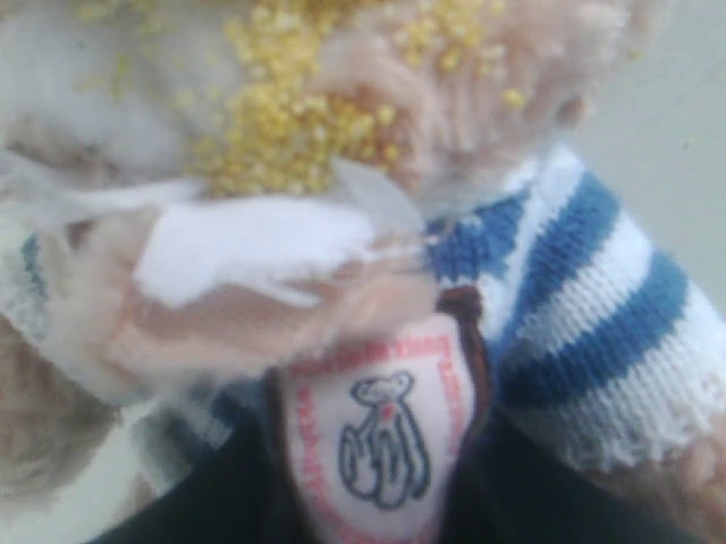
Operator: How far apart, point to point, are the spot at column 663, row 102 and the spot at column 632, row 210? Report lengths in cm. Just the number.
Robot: 4.1
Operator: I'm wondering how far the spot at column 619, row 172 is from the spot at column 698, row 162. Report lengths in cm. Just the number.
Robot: 2.7
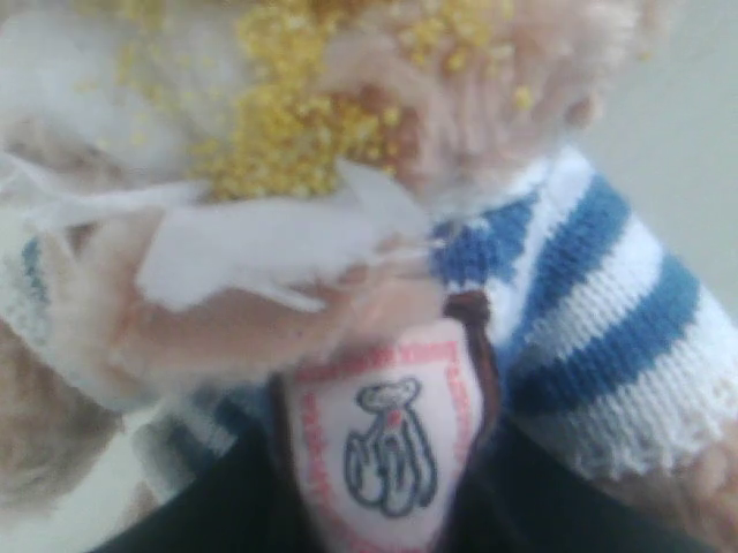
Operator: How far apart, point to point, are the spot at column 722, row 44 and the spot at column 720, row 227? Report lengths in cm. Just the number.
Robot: 6.7
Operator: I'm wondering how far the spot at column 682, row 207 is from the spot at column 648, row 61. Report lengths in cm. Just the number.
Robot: 5.6
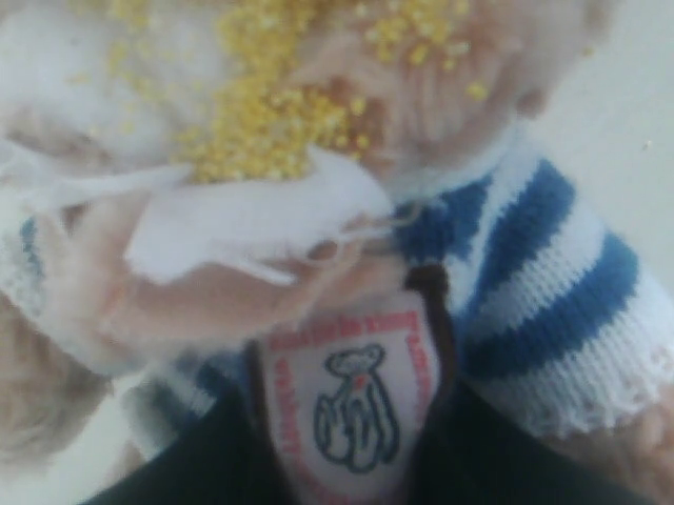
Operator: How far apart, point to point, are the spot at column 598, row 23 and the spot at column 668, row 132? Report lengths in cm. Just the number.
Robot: 5.1
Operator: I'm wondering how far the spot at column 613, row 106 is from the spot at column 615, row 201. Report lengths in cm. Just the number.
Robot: 4.0
